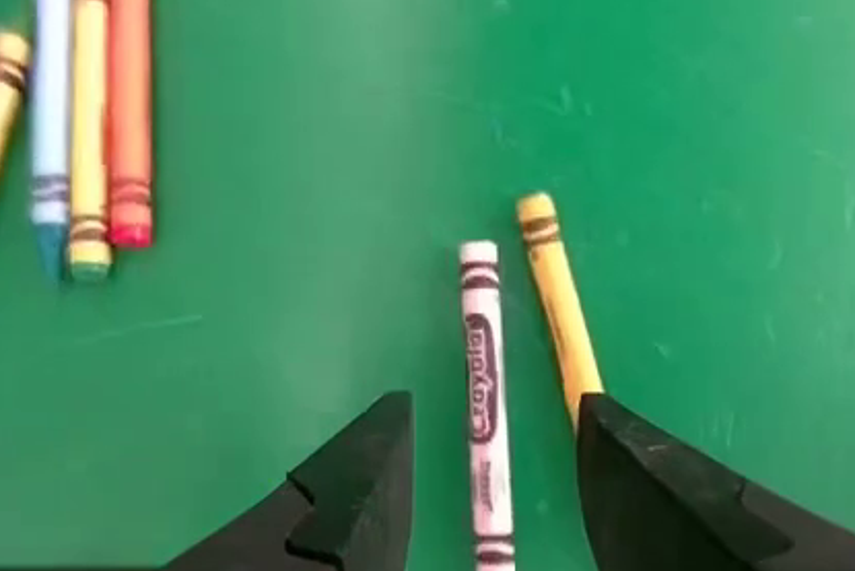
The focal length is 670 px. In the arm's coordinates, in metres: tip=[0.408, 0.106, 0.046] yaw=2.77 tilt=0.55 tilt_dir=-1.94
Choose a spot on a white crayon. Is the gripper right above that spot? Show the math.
White crayon: pixel (483, 446)
Where the gripper would land: (493, 435)
Gap right in the image ≈ -0.002 m
Gap up in the image ≈ -0.002 m
Image right, in the arm's axes = (cos(yaw), sin(yaw)) = (cos(2.77), sin(2.77)) = (-0.932, 0.363)
Image up, in the arm's axes = (-sin(yaw), cos(yaw)) = (-0.363, -0.932)
Move = gap right × image right + gap up × image up = -0.002 × (-0.932, 0.363) + (-0.002) × (-0.363, -0.932) = (0.003, 0.001) m
Goal = tip + move = (0.408, 0.106) + (0.003, 0.001) = (0.411, 0.107) m
Length of the move = √(0.003² + 0.001²) = 0.003 m
Lined up (within 0.02 m)? 0.003 < 0.02, so yes
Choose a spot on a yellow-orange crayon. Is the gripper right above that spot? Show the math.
Yellow-orange crayon: pixel (559, 312)
Where the gripper would land: (493, 435)
Gap right in the image ≈ 0.016 m
Gap up in the image ≈ 0.029 m
Image right, in the arm's axes = (cos(yaw), sin(yaw)) = (cos(2.77), sin(2.77)) = (-0.932, 0.363)
Image up, in the arm's axes = (-sin(yaw), cos(yaw)) = (-0.363, -0.932)
Move = gap right × image right + gap up × image up = 0.016 × (-0.932, 0.363) + 0.029 × (-0.363, -0.932) = (-0.025, -0.021) m
Goal = tip + move = (0.408, 0.106) + (-0.025, -0.021) = (0.383, 0.085) m
Length of the move = √((-0.025)² + (-0.021)²) = 0.033 m
Lined up (within 0.02 m)? 0.033 ≥ 0.02, so no
